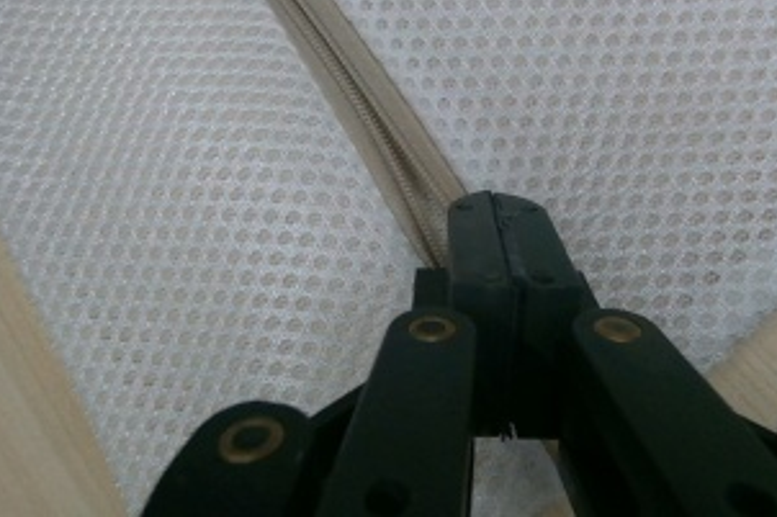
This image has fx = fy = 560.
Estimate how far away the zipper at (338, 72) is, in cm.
12.3
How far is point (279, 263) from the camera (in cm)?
11.4
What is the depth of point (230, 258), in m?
0.115
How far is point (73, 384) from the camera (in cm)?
11.6
